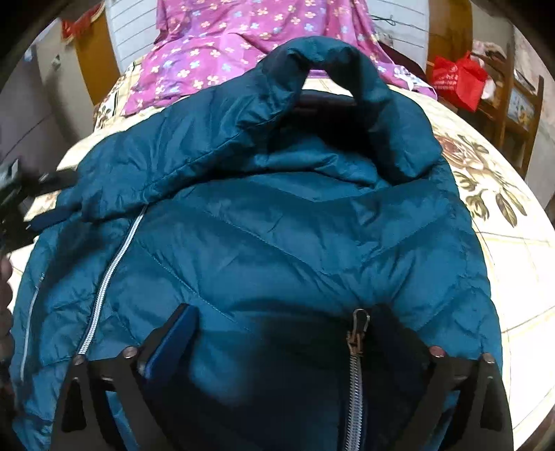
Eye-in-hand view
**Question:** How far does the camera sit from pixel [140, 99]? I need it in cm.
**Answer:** 52.1 centimetres

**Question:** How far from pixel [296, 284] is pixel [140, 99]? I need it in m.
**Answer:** 0.877 metres

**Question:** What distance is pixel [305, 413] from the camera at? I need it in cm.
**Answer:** 7.1 centimetres

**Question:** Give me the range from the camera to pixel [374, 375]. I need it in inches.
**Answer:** 3.1 inches

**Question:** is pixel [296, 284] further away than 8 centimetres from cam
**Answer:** yes

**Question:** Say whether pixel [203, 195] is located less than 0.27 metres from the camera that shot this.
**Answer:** yes

